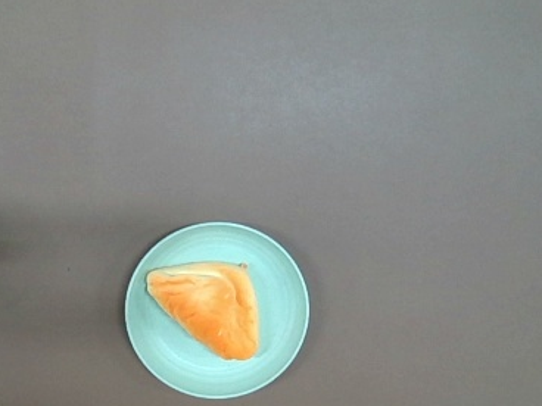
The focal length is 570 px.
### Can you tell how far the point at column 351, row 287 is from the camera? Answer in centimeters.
About 64.2 cm from the camera.

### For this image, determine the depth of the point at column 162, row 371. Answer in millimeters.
Approximately 606 mm.

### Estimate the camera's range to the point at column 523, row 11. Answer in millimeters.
Looks like 636 mm.

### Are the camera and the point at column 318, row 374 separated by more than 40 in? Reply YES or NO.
NO

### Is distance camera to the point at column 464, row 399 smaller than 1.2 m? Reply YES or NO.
YES

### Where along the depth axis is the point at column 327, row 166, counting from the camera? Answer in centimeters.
62.6 cm from the camera.

